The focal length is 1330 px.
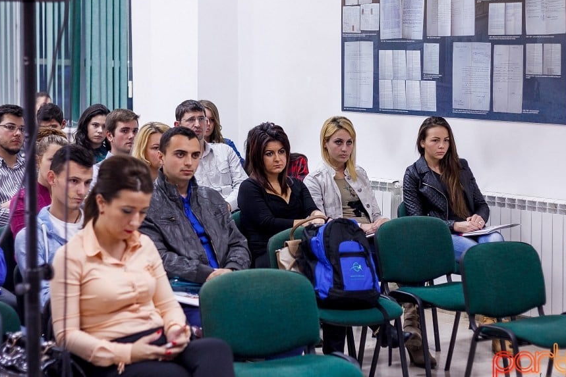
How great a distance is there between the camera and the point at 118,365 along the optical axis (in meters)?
3.95

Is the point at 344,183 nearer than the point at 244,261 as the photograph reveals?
No

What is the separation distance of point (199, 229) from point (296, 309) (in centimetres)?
101

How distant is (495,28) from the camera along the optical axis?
25.8ft

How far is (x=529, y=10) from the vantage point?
24.8 feet

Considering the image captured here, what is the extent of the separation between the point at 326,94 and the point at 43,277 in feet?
21.9

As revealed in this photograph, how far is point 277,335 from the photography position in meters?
4.65

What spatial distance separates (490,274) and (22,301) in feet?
6.33

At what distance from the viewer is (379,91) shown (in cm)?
907

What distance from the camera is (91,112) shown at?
8.64m

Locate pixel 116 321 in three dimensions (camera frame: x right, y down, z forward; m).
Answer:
(-0.51, 0.41, 4.07)

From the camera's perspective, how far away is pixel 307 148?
32.6 feet

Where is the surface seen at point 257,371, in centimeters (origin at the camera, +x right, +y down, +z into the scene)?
(-9, 61, 441)

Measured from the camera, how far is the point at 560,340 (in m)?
5.14

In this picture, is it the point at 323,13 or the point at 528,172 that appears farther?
the point at 323,13

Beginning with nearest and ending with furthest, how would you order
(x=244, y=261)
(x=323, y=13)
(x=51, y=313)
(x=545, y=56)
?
(x=51, y=313), (x=244, y=261), (x=545, y=56), (x=323, y=13)

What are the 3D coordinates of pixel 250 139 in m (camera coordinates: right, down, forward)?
(-0.17, -0.26, 7.05)

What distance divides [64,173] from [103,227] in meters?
1.02

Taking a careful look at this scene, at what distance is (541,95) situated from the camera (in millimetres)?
7557

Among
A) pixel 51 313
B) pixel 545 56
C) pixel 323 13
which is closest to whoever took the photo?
pixel 51 313

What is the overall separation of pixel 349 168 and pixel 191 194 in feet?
6.83

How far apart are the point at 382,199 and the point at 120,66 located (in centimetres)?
413

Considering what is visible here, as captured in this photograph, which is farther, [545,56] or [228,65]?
[228,65]
